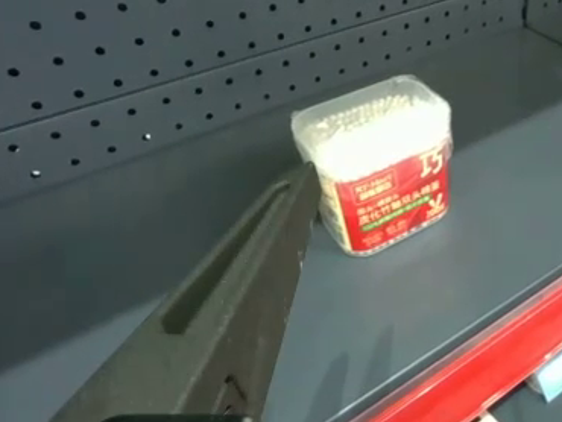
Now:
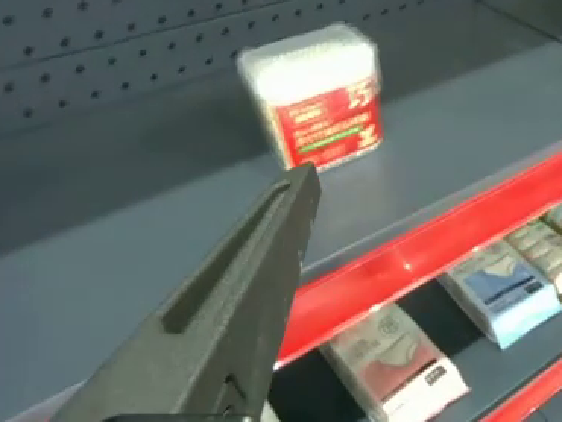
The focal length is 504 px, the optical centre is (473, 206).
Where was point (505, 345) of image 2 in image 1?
[550, 396]
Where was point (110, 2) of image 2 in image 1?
[130, 45]
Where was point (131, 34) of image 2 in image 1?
[153, 80]
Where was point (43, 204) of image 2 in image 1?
[58, 290]
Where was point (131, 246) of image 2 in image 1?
hidden
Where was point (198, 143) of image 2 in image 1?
[235, 209]
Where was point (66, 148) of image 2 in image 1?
[81, 215]
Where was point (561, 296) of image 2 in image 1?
out of view
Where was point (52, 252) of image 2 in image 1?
[71, 358]
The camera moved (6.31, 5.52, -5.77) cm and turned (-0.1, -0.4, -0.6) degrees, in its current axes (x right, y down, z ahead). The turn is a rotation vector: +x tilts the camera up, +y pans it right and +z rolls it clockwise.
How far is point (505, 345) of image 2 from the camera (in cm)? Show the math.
In image 1: (550, 396)
Lens distortion: small
With the camera's turn undone = (550, 396) rotated by (0.1, 0.4, 0.6) degrees = (552, 396)
Parallax in y = 396 - 345 = 51 px
Pixels from centre = 396 - 206 = 190 px
Depth = (focal length * move down - pixels from centre * move ahead) / parallax = (504 * 5.52 - 190 * (-5.77)) / 51 = (2782.08 - (-1096.3)) / 51 = 3878.38 / 51 = 76.0 cm
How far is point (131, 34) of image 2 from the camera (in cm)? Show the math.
In image 1: (153, 80)
Lens distortion: small
With the camera's turn undone = (153, 80) rotated by (0.1, 0.4, 0.6) degrees = (159, 76)
Parallax in y = 76 - 34 = 42 px
Pixels from centre = 76 - 206 = -130 px
Depth = (focal length * move down - pixels from centre * move ahead) / parallax = (504 * 5.52 - (-130) * (-5.77)) / 42 = (2782.08 - 750.1) / 42 = 2031.98 / 42 = 48.4 cm
